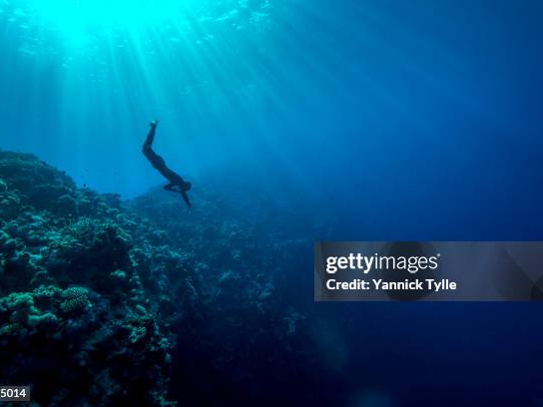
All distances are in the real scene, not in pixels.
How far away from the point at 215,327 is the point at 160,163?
9.06m

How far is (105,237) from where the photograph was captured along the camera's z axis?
334 inches

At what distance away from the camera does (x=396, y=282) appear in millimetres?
7406

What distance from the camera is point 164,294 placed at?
11431mm

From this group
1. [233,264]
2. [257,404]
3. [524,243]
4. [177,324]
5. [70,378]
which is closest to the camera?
[70,378]

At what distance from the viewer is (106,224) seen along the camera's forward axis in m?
8.78

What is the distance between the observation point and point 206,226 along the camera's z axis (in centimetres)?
2221

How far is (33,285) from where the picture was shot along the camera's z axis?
6.78 m

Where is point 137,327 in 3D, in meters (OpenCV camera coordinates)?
(-3.36, 3.10, 7.06)

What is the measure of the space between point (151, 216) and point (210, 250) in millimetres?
6522

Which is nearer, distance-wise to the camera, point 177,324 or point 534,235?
point 177,324

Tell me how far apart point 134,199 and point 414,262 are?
25.9 meters

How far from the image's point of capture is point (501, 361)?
2511 cm

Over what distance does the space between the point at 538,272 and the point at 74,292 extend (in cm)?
1295

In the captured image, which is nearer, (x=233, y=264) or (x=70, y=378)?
(x=70, y=378)

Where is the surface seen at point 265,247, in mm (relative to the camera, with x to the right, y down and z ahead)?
(-551, 3540, 22901)

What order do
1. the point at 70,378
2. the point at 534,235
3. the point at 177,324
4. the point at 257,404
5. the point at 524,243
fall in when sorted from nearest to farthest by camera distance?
1. the point at 70,378
2. the point at 524,243
3. the point at 177,324
4. the point at 257,404
5. the point at 534,235

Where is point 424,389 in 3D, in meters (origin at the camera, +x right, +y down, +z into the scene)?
(10.30, 12.57, 19.94)

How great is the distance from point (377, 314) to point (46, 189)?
25.0m

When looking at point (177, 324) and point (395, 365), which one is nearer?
point (177, 324)

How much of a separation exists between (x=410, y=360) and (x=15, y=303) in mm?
25247

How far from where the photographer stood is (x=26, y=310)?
18.1ft

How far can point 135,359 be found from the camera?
6570mm
